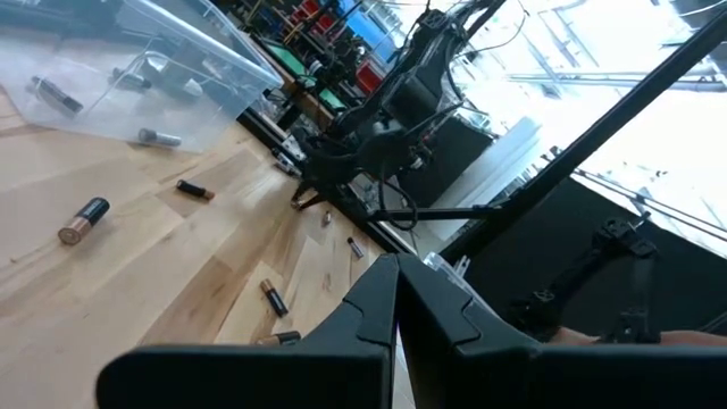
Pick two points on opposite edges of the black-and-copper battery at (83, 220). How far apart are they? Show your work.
Actual size ≈ 4.7 cm
Opposite edges: (63, 241), (105, 199)
Size in the image = sqrt((105 - 63)^2 + (241 - 199)^2) = 59 px
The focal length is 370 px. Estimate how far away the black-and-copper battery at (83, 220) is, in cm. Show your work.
Depth = focal length * actual size / size in the image = 370 * 4.7 / 59 = 29.5 cm
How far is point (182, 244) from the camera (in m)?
0.354
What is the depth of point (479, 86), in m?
5.257
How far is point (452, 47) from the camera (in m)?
0.627
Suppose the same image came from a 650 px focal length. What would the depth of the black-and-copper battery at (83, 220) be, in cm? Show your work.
Depth = focal length * actual size / size in the image = 650 * 4.7 / 59 = 51.8 cm
